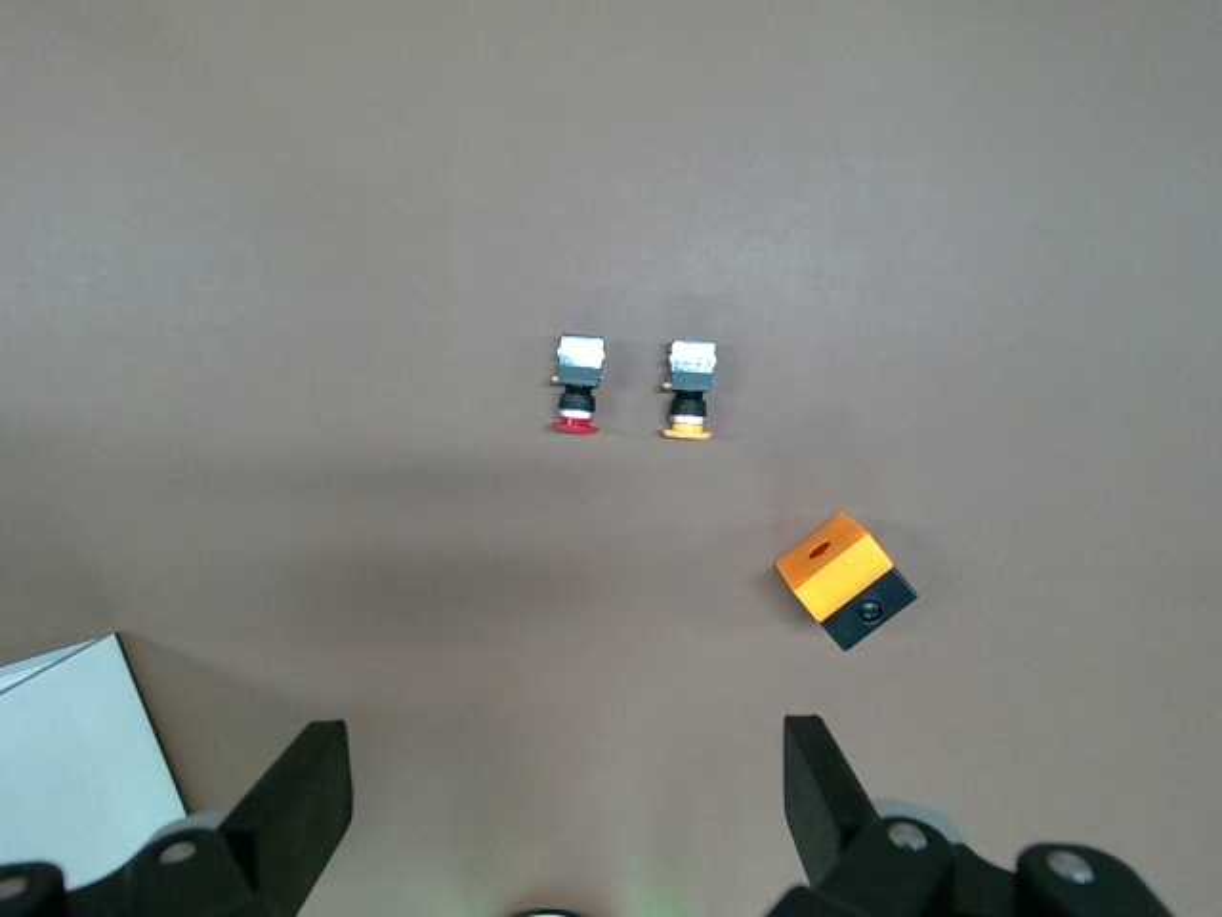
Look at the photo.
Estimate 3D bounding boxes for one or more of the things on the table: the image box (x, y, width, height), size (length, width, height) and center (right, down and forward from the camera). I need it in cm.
- yellow and black block: [777, 514, 139, 136], [7.4, 7.2, 7.7], [18.2, 9.2, 58.9] cm

